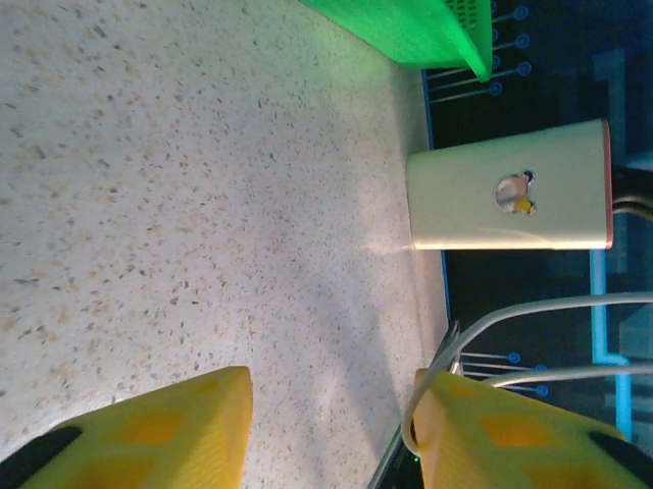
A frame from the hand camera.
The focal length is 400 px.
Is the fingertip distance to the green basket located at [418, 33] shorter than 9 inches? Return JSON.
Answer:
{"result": false}
